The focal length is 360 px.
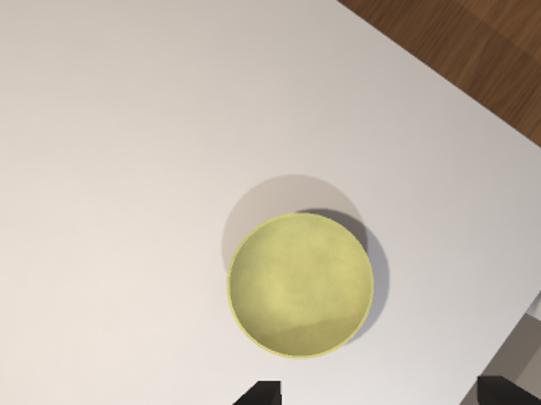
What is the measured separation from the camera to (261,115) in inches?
15.49

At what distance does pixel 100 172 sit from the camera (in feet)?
1.380

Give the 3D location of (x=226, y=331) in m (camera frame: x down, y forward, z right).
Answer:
(0.138, 0.396, -0.043)

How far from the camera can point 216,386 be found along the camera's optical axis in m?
0.397

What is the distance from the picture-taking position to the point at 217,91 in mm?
401

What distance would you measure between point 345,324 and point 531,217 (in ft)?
0.742

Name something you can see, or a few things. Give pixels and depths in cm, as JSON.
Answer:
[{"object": "bowl", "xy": [300, 285], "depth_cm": 38.0}]

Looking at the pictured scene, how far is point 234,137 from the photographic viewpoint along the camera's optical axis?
0.398 m

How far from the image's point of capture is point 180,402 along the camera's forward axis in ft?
1.323

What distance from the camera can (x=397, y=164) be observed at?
369mm

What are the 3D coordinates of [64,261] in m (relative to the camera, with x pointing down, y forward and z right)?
(0.063, 0.426, -0.210)

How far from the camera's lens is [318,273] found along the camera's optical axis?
1.236 feet
